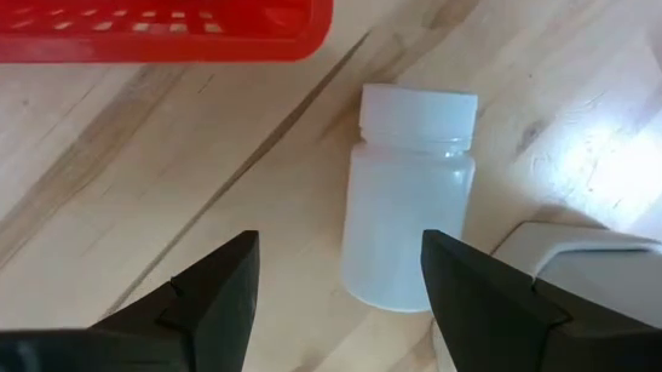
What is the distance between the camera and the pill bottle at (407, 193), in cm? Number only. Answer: 11.8
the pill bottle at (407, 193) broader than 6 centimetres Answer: No.
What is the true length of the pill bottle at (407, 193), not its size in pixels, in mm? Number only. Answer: 69
